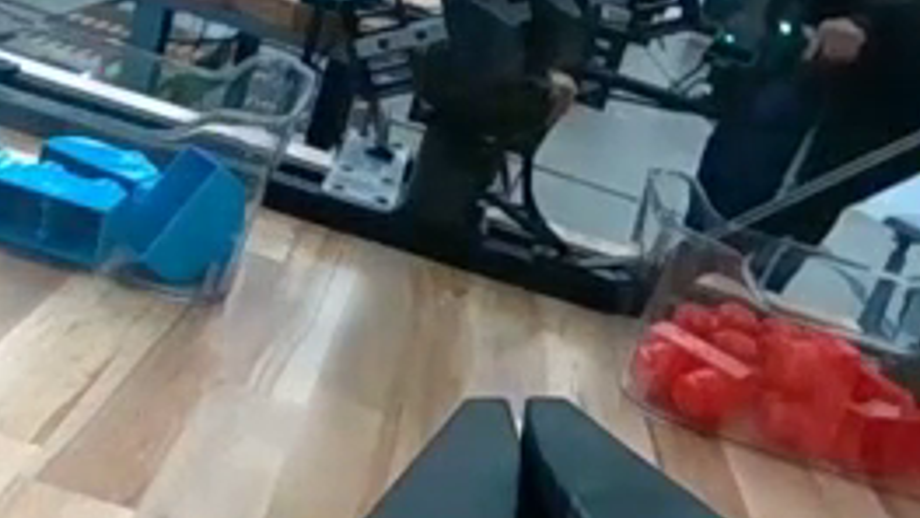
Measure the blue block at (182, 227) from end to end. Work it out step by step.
Physical size ≈ 6.7 cm
Endpoints: (142, 268), (234, 177)
Size in the image = sqrt((234 - 142)^2 + (268 - 177)^2) = 129 px
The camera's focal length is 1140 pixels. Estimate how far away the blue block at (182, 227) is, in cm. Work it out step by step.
Depth = focal length * physical size / size in the image = 1140 * 6.7 / 129 = 59.2 cm
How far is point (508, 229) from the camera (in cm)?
81.1
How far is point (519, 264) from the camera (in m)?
0.77
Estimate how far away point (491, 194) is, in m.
0.79
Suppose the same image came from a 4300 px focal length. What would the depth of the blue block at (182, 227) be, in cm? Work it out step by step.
Depth = focal length * physical size / size in the image = 4300 * 6.7 / 129 = 223.3 cm
